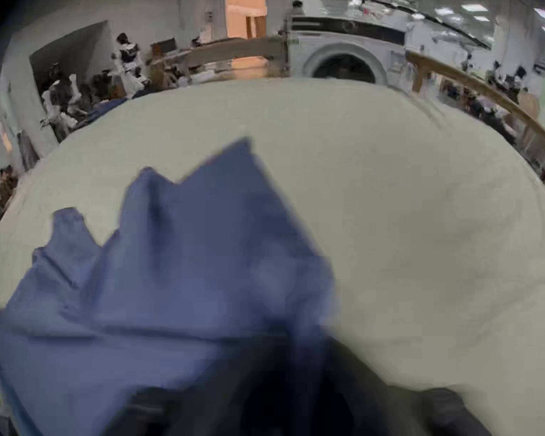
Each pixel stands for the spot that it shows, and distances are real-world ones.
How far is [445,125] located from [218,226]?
496mm

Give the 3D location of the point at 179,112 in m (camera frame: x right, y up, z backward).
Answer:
(-0.219, 0.244, -0.402)

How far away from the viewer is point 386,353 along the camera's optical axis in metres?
0.088

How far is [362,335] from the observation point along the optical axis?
0.098 m

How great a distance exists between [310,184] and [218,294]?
0.131m

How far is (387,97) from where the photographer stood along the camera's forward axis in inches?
15.89

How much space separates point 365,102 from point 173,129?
0.385 meters

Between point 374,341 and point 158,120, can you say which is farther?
point 158,120

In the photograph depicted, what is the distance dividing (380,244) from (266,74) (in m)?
1.707

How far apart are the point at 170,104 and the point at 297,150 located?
48.4 centimetres

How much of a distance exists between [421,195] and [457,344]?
145 millimetres

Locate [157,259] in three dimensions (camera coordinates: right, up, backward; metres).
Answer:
(-0.123, -0.041, -0.192)

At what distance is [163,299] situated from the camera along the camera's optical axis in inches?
6.60

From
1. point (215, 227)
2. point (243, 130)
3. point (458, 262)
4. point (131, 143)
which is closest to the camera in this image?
point (458, 262)

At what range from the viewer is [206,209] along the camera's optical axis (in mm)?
229

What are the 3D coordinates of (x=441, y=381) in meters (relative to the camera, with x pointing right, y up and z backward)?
(0.101, -0.100, -0.066)

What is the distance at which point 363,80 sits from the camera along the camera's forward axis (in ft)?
2.818

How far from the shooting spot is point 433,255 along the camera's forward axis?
12.4 cm

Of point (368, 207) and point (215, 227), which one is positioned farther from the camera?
point (215, 227)

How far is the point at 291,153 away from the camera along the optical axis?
0.223 m

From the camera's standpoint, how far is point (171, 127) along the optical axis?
0.334m

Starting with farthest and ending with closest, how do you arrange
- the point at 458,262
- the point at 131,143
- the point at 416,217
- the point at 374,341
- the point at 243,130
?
the point at 131,143 > the point at 243,130 > the point at 416,217 > the point at 458,262 > the point at 374,341

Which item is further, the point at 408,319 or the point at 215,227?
the point at 215,227
